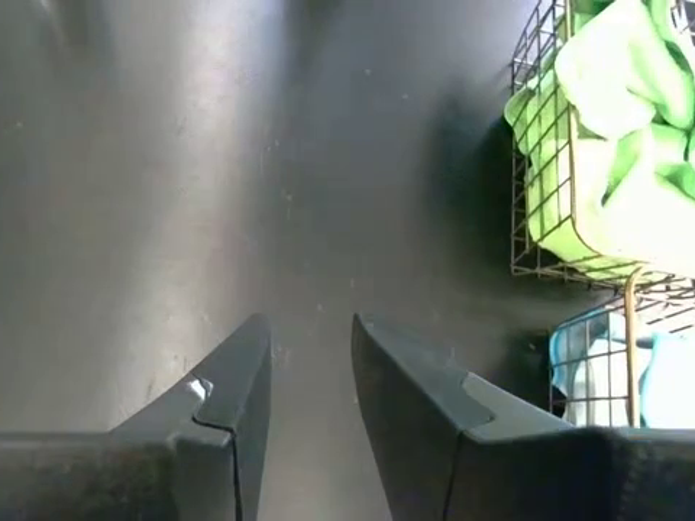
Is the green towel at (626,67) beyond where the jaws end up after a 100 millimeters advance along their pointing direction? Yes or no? yes
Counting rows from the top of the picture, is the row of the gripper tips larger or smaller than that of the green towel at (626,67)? The row number is larger for the gripper tips.
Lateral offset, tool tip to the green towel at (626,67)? About 0.241 meters to the right, I think.
